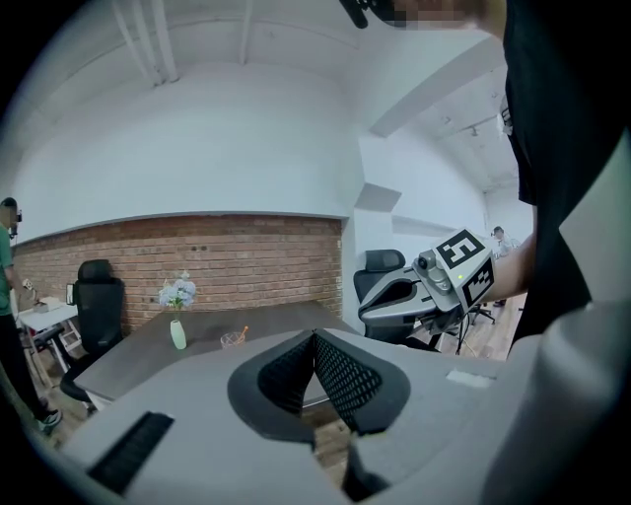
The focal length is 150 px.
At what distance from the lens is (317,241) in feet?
3.90

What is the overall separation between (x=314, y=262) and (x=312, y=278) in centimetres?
12.6

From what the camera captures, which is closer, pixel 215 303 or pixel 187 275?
pixel 187 275

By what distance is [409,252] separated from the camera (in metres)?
1.55

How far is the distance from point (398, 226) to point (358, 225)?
2.208ft

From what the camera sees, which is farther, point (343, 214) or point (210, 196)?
point (343, 214)

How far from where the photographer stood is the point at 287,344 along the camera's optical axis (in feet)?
0.28

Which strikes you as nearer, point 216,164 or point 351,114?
point 216,164

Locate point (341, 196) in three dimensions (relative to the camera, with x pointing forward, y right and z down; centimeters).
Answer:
(111.8, 20.2, -43.6)

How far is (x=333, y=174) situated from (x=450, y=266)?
1.15 meters

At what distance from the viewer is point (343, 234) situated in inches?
48.37

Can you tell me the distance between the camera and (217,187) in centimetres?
79.3

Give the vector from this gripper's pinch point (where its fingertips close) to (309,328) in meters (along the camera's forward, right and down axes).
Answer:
(0.612, -0.043, 0.346)

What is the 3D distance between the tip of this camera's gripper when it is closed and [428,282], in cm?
16.1

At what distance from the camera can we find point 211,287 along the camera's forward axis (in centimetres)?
89.3

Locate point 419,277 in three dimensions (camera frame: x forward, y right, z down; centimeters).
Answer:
(19.3, 15.3, 3.8)

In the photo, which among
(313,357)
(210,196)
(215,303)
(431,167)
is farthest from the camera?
(431,167)

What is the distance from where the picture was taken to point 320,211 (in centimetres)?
105.2

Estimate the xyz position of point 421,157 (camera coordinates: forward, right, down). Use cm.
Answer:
(162.3, 148.4, -133.7)

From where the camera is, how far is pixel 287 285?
109.4cm

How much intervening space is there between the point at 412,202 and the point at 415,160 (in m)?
0.69

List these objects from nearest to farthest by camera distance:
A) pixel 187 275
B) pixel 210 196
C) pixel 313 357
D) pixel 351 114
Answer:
pixel 313 357, pixel 187 275, pixel 210 196, pixel 351 114

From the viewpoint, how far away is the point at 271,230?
1.05m

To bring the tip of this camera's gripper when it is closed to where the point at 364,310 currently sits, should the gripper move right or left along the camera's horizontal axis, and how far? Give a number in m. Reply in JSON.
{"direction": "right", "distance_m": 0.064}

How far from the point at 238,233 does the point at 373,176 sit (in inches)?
40.86

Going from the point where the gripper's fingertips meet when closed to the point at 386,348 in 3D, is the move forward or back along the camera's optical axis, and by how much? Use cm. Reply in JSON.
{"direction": "back", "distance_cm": 4.3}

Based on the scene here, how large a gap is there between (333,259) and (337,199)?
1.602ft
